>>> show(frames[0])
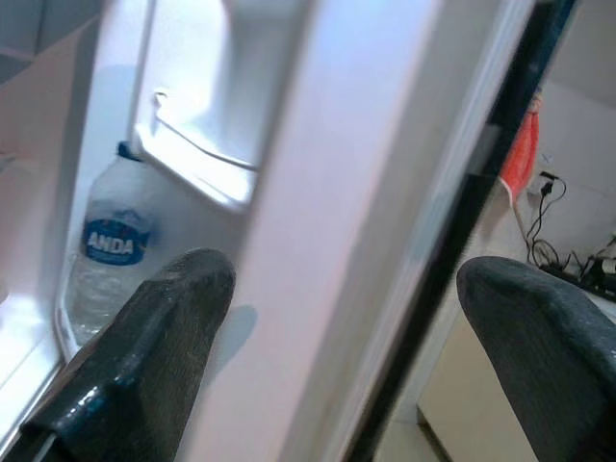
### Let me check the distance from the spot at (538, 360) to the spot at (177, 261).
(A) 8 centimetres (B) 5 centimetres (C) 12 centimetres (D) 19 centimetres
A

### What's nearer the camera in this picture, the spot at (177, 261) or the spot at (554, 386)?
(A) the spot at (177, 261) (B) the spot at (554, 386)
B

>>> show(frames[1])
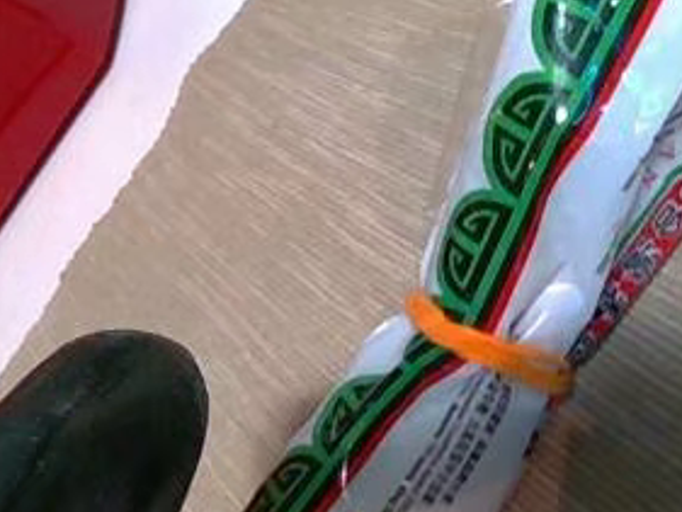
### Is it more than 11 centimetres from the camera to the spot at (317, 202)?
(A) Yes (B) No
A

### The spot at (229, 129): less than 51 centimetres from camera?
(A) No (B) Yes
B

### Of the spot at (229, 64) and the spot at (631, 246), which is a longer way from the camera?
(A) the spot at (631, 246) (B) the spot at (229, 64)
B

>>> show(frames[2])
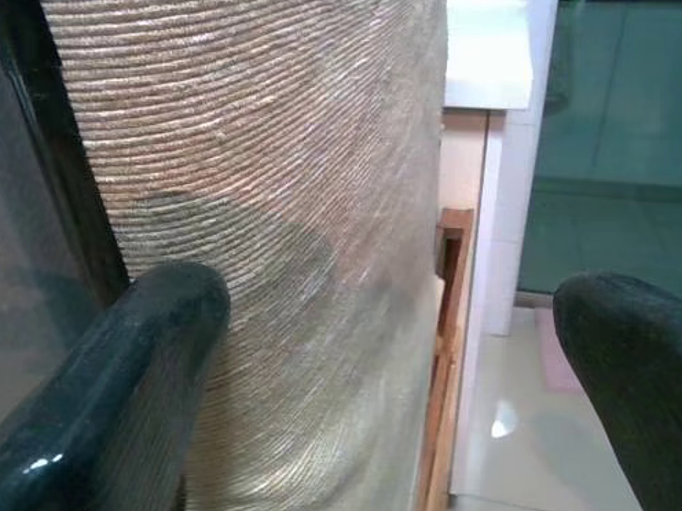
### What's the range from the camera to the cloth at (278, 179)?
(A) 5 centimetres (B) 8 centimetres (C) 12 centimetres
C

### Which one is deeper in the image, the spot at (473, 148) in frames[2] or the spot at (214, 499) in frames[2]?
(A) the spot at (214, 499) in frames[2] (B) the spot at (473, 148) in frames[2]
B

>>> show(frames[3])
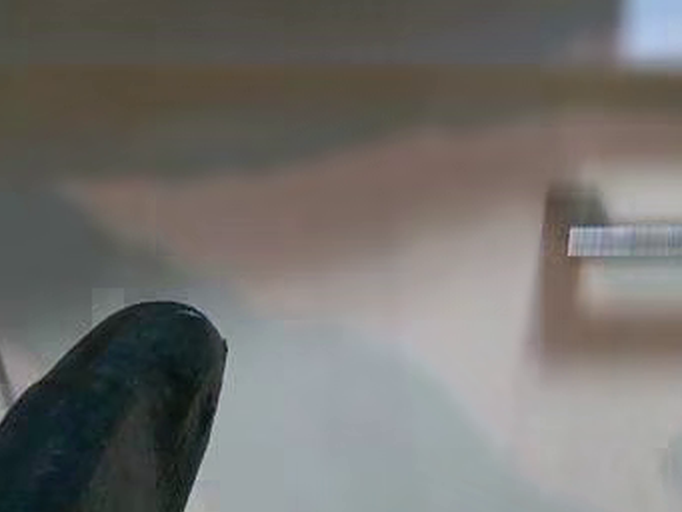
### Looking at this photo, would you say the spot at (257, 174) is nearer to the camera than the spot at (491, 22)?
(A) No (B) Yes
A

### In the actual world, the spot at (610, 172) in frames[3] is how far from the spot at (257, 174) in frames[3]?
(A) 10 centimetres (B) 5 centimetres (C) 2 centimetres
A

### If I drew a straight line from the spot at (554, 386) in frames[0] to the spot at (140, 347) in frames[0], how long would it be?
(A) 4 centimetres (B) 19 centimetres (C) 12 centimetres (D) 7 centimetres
D

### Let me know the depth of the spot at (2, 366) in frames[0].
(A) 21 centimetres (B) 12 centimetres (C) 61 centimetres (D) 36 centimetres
D

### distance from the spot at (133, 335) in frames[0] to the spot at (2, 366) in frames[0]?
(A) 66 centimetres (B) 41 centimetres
B

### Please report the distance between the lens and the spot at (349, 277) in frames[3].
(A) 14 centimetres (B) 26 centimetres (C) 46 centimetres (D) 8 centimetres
B

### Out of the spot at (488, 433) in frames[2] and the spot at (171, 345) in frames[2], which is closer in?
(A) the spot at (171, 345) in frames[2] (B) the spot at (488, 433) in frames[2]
A

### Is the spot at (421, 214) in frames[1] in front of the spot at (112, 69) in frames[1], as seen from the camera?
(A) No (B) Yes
B

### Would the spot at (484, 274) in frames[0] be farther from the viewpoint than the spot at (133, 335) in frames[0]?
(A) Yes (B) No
A

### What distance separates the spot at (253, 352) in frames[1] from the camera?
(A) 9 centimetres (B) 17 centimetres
B

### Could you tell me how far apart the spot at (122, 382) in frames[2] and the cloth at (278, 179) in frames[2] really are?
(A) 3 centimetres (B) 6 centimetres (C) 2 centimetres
B

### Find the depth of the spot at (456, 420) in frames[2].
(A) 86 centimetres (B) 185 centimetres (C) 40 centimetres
A

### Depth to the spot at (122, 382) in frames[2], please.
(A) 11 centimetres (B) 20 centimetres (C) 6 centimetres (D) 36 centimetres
C

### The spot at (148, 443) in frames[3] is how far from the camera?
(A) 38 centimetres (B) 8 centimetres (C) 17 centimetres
B

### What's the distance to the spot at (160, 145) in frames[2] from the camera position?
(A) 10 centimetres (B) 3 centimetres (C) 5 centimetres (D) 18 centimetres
A

